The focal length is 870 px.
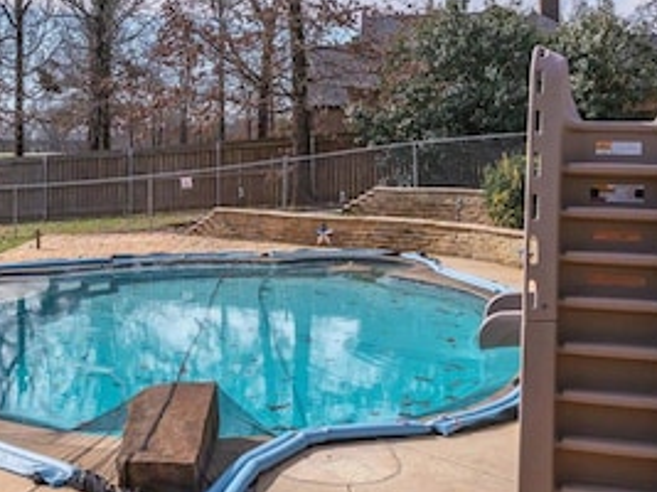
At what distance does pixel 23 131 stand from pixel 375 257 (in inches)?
850

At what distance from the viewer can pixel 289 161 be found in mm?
19370

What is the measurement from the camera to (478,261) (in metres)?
14.3

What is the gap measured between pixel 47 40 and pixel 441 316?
82.7 ft

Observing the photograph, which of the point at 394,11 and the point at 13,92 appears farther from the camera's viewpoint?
the point at 13,92

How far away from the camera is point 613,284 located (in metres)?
4.67

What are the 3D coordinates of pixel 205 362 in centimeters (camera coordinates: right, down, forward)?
(-129, 119, 907)

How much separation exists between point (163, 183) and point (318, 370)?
13.0 m

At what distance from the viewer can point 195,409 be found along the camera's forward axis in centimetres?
566

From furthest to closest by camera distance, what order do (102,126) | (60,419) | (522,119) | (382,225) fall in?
1. (102,126)
2. (522,119)
3. (382,225)
4. (60,419)

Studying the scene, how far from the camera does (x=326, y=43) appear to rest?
21.3 m

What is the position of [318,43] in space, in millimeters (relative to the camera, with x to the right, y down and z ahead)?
(-264, -5003, 21148)

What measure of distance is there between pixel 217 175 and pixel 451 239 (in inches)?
306

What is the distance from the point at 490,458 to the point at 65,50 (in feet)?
93.6

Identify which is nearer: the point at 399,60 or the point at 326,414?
the point at 326,414

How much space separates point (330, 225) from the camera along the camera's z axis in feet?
52.6

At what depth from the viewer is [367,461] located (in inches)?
215

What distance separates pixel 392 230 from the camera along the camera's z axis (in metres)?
15.5

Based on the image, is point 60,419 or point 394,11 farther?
point 394,11

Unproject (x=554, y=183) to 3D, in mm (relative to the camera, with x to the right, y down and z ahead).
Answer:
(1138, -334, 4622)

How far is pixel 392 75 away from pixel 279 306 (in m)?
9.37

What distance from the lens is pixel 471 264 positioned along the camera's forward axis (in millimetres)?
14057

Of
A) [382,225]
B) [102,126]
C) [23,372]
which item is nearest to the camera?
[23,372]
